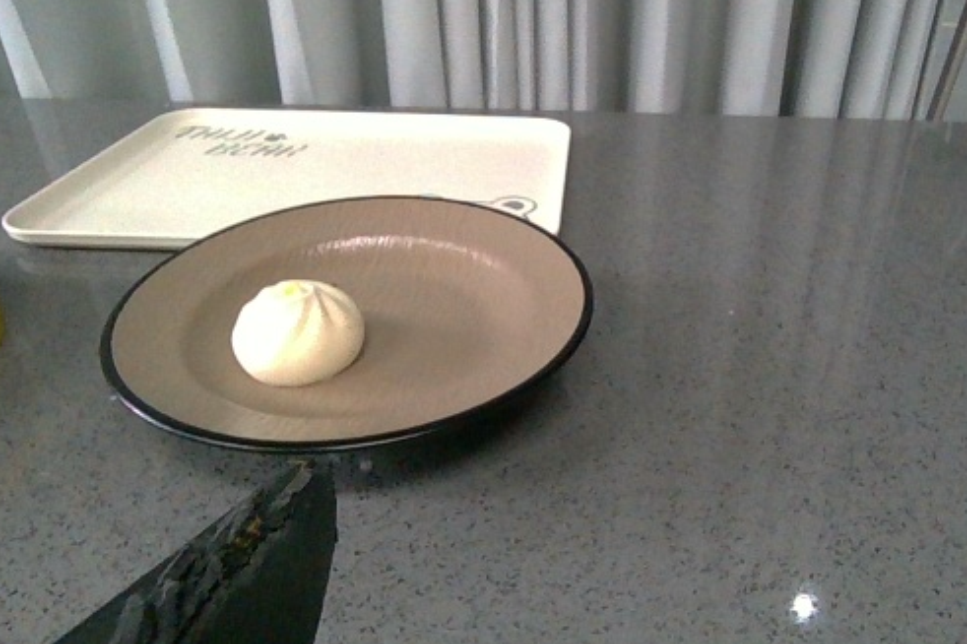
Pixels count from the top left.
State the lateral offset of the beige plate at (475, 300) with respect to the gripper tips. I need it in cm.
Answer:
Roughly 6.2 cm to the left for the beige plate at (475, 300).
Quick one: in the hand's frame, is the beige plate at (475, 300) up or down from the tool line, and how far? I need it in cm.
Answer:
The gripper's vertical error to the beige plate at (475, 300), expressed in its own frame, is 14.0 cm down.
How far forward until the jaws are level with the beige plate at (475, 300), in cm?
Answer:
29.2 cm.
